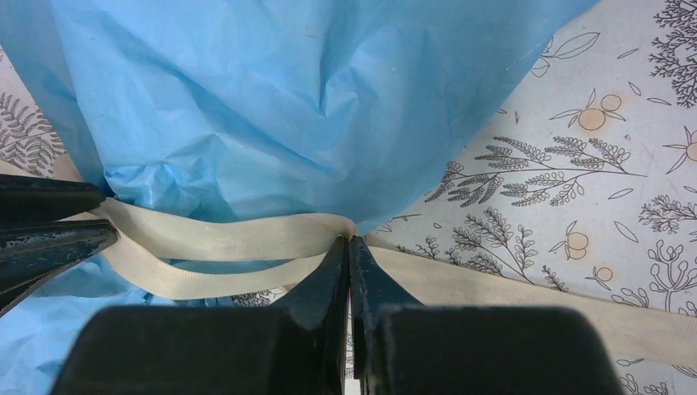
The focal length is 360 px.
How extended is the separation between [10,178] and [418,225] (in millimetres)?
176

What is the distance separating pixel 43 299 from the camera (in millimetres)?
176

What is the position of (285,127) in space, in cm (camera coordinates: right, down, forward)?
(-2.5, -2.7, 13.2)

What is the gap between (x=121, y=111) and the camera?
0.125 metres

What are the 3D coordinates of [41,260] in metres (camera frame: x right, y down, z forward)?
(-0.118, 0.022, 0.133)

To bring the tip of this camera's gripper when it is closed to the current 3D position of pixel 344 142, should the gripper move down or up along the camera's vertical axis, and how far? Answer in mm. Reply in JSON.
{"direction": "up", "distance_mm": 40}

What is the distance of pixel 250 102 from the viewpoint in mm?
129

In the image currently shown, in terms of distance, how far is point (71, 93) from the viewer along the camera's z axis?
155 mm

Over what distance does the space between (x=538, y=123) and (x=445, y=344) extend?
17.6 centimetres

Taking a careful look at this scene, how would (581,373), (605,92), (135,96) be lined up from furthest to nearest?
1. (605,92)
2. (135,96)
3. (581,373)

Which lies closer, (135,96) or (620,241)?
(135,96)

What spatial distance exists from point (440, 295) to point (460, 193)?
0.055 metres

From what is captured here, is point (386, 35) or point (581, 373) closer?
point (581, 373)

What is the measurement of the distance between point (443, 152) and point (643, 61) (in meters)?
0.103

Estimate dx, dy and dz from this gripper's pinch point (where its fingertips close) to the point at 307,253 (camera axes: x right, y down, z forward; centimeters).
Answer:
(-1.8, 0.3, 0.1)

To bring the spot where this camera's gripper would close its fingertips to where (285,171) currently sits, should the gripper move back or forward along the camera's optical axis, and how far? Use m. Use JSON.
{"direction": "back", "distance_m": 0.020}

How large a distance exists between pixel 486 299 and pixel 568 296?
3.9 cm

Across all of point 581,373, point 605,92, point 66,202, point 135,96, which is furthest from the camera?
point 605,92

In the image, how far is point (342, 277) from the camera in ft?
0.337

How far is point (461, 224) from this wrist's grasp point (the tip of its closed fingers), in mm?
71

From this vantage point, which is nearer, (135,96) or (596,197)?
(135,96)

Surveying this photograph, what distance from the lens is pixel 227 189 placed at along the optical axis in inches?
5.41

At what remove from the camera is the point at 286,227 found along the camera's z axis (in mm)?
144

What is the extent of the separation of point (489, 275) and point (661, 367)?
0.291 ft

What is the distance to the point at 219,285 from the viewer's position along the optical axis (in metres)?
0.157

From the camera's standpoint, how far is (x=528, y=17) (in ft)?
0.482

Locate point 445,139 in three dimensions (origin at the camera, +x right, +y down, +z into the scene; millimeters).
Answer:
(43, -28, 163)
